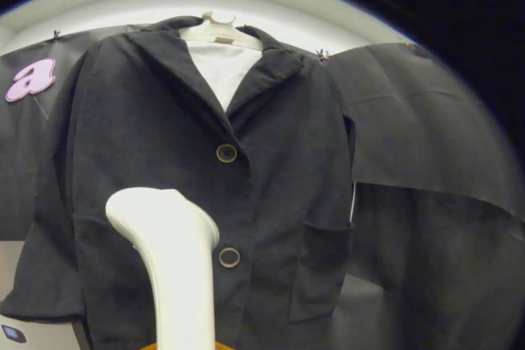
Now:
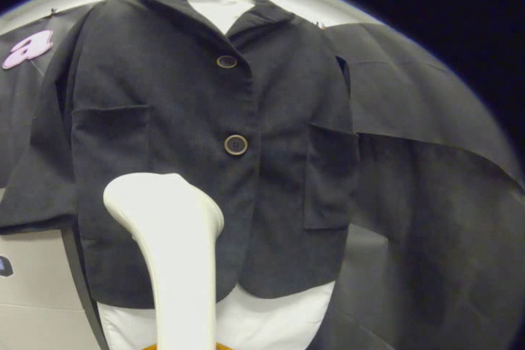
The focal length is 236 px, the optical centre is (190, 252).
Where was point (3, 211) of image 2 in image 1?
[16, 300]
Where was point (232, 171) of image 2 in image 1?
[224, 283]
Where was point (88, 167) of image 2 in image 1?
[92, 278]
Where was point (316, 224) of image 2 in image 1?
[300, 317]
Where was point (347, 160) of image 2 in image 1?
[339, 252]
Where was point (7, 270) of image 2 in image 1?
[21, 339]
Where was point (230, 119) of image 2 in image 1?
[225, 231]
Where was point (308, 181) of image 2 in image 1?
[297, 282]
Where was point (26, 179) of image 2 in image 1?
[34, 265]
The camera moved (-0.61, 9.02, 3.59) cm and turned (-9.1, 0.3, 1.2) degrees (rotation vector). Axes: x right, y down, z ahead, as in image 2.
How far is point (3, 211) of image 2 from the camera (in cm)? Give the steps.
Match in image 1: (16, 300)
Lens distortion: too large to triangulate
Depth ≈ 20.4 cm
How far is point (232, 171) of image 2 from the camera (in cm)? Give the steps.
Match in image 1: (224, 283)
Lens distortion: too large to triangulate
Depth ≈ 22.0 cm
